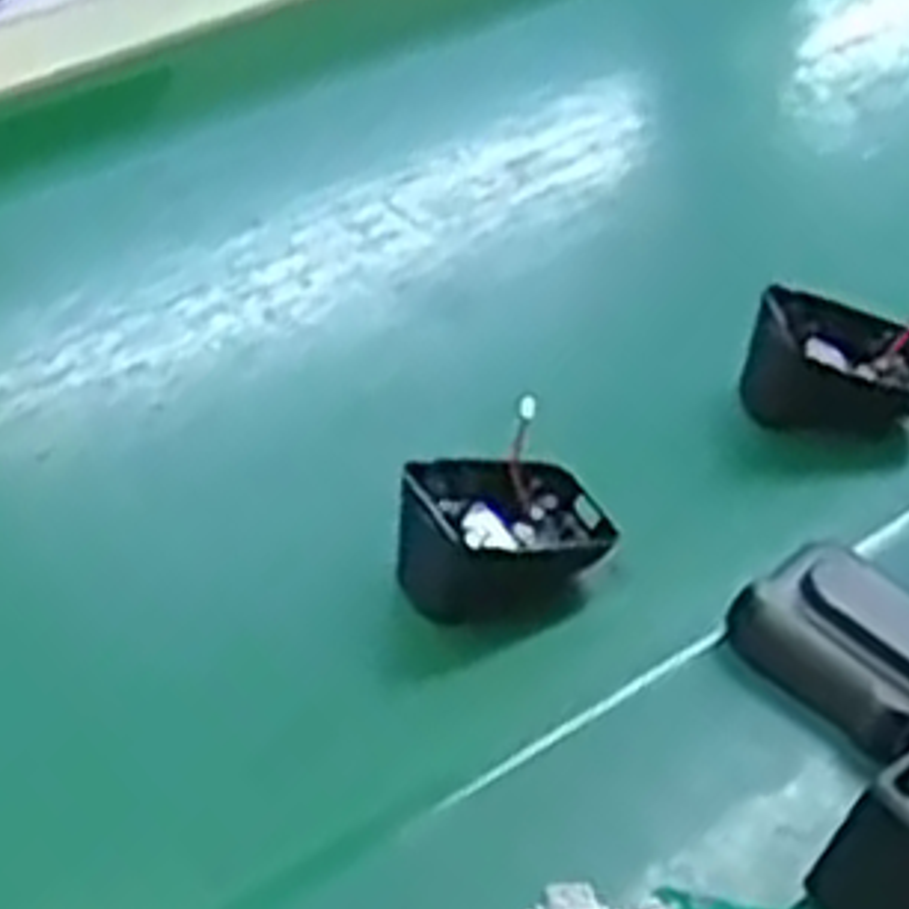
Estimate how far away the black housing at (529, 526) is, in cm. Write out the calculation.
Opposite edges: (397, 538), (617, 538)
Actual size ~ 7.2 cm
Size in the image = 617 - 397 = 220 px
Focal length ~ 1820 px
Distance = focal length * actual size / size in the image = 1820 * 7.2 / 220 = 59.6 cm
